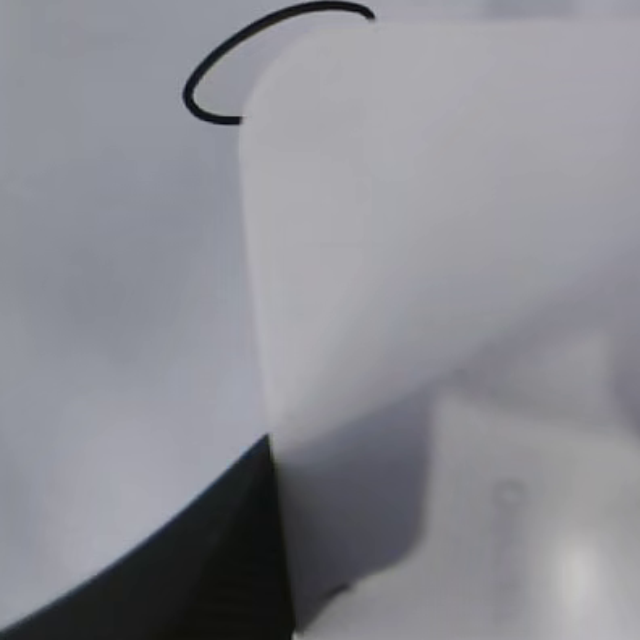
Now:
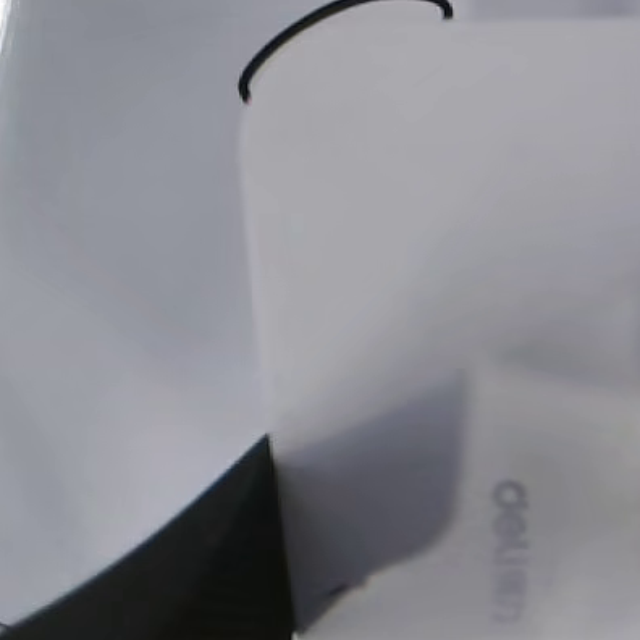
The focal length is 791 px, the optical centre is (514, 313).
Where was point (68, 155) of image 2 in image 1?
[25, 171]
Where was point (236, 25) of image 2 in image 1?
[180, 42]
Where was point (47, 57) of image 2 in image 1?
[3, 79]
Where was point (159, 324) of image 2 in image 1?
[116, 327]
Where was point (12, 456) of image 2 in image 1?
out of view
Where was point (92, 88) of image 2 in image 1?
[46, 106]
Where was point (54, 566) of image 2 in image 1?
[22, 572]
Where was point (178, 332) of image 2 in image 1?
[135, 334]
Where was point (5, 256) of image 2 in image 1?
out of view
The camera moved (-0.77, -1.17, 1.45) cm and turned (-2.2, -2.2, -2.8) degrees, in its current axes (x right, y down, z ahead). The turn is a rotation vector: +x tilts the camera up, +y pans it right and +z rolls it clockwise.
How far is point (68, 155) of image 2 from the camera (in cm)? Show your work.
In image 1: (25, 171)
Lens distortion: small
Without the rotation = (25, 171) rotated by (2.2, 2.2, 2.8) degrees = (70, 120)
Parallax in y = 120 - 155 = -35 px
Pixels from centre = 120 - 313 = -193 px
Depth = (focal length * move down - pixels from centre * move ahead) / parallax = (791 * (-1.17) - (-193) * 1.45) / (-35) = (-925.47 - (-279.85)) / (-35) = -645.62 / (-35) = 18.4 cm
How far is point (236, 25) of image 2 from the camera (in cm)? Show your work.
In image 1: (180, 42)
Lens distortion: small
Without the rotation = (180, 42) rotated by (2.2, 2.2, 2.8) degrees = (225, -3)
Parallax in y = -3 - 25 = -28 px
Pixels from centre = -3 - 313 = -316 px
Depth = (focal length * move down - pixels from centre * move ahead) / parallax = (791 * (-1.17) - (-316) * 1.45) / (-28) = (-925.47 - (-458.2)) / (-28) = -467.27 / (-28) = 16.7 cm
